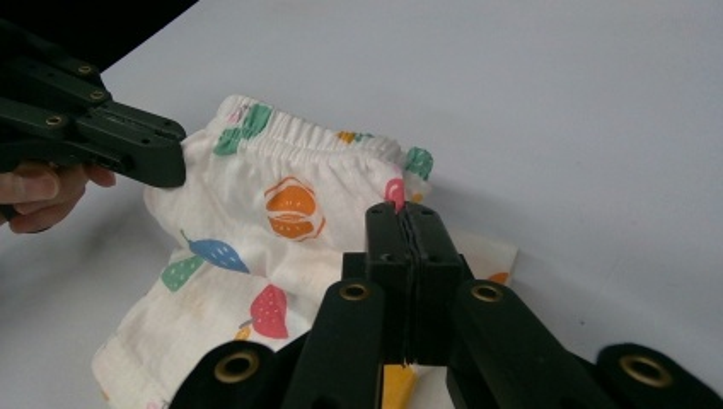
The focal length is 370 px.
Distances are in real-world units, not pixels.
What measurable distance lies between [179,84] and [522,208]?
0.36 meters

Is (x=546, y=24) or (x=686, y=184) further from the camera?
(x=546, y=24)

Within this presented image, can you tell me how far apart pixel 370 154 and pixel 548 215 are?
0.09m

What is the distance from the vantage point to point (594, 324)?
0.13m

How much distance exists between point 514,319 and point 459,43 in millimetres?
241

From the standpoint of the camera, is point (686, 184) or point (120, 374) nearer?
point (686, 184)

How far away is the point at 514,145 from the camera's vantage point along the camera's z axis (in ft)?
0.61

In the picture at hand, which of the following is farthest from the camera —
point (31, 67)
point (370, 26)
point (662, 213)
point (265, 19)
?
point (265, 19)

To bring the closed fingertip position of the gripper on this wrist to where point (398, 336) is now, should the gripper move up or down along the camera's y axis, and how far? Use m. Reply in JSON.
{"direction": "down", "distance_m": 0.021}

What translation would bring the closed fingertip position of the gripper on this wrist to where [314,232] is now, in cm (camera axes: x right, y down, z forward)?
(-2.5, 0.3, 1.9)

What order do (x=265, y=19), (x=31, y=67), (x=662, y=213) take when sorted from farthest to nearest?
(x=265, y=19)
(x=31, y=67)
(x=662, y=213)

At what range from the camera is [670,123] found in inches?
6.44

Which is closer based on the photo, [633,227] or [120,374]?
[633,227]

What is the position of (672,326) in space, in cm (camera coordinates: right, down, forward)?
(10.0, 3.9, 11.9)

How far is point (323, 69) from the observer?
300 millimetres

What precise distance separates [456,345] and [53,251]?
0.31 m

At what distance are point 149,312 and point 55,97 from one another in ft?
0.36

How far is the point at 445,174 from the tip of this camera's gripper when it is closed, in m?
0.09

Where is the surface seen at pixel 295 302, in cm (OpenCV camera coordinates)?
(-2.9, 4.4, 16.4)

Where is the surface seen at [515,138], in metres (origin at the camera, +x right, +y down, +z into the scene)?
(0.079, -0.033, 0.188)

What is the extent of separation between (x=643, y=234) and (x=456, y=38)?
184 millimetres

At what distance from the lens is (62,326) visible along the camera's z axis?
0.22 metres

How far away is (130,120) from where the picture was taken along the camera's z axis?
15.3 cm

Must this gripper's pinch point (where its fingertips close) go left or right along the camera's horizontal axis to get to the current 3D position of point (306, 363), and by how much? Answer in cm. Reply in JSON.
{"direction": "left", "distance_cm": 1.6}

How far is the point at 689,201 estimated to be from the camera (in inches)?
5.52

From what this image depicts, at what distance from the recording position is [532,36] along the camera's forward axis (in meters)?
0.23

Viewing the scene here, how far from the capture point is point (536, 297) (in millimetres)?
138
